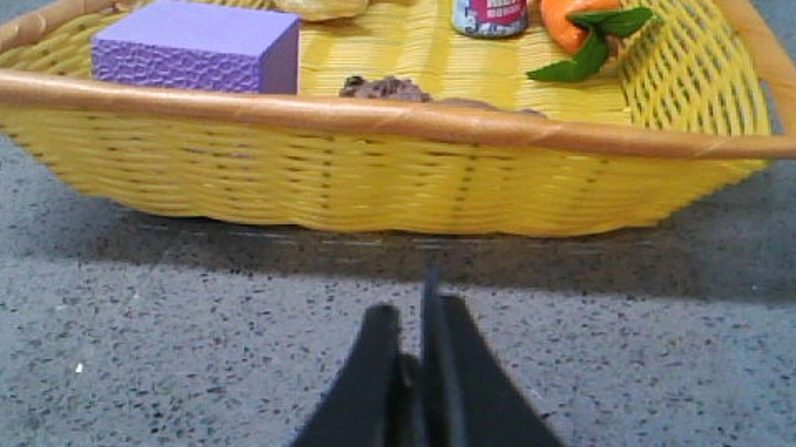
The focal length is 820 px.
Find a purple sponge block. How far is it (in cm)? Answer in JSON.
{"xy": [171, 44], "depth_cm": 28.6}
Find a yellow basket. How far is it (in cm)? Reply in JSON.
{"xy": [512, 158], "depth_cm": 25.2}
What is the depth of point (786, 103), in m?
0.271
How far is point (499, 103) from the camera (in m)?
0.419
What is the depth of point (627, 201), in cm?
27.2
